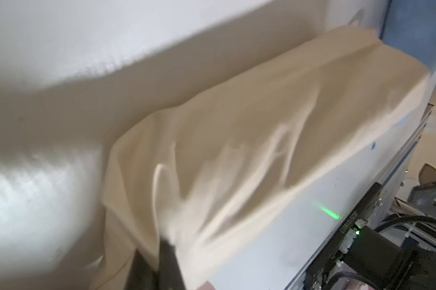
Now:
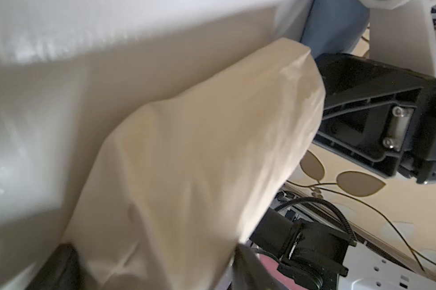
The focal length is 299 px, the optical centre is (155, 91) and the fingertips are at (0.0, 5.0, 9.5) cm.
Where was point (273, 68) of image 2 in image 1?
[313, 64]
